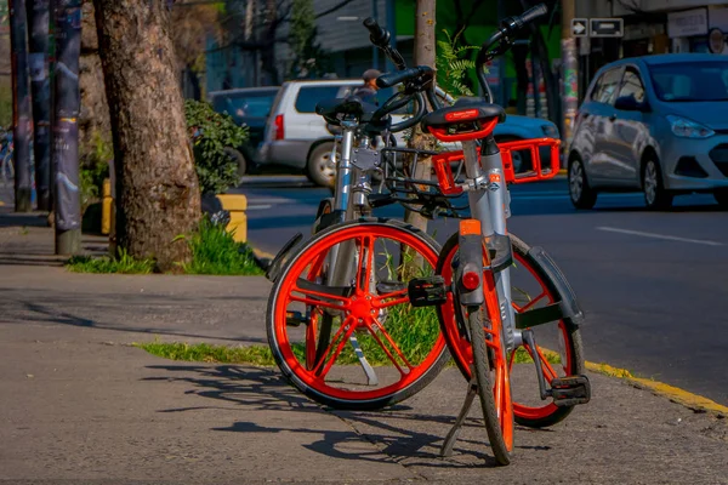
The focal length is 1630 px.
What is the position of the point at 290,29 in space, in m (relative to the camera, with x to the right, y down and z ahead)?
(-2.81, -8.16, 62.44)

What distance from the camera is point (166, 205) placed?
37.8 ft

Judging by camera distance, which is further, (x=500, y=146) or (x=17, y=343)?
(x=17, y=343)

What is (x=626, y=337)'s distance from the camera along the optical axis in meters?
8.84

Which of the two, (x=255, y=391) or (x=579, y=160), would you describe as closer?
(x=255, y=391)

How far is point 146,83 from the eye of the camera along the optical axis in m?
11.6

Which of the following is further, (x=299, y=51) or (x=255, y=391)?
(x=299, y=51)

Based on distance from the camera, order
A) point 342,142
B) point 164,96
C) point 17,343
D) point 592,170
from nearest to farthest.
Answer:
point 342,142, point 17,343, point 164,96, point 592,170

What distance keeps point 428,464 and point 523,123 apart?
73.7 feet

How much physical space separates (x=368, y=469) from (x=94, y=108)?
42.2ft

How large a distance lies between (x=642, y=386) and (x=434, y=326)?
98 centimetres

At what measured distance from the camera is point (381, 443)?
18.1 ft

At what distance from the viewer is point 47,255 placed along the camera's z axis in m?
13.3

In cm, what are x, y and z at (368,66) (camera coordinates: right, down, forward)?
(15, -636, 5866)

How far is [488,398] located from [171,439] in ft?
4.06

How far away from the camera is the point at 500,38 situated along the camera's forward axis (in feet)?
19.2

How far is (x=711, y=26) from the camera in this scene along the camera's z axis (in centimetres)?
3669

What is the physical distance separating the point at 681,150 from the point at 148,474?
525 inches

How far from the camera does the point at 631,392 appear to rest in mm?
6641

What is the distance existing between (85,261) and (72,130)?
3.83 feet

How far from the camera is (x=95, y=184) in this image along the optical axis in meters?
17.2

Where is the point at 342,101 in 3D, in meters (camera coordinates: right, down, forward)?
(-0.08, -0.55, 6.34)

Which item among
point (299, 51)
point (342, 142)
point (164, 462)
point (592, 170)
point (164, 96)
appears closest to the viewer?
point (164, 462)
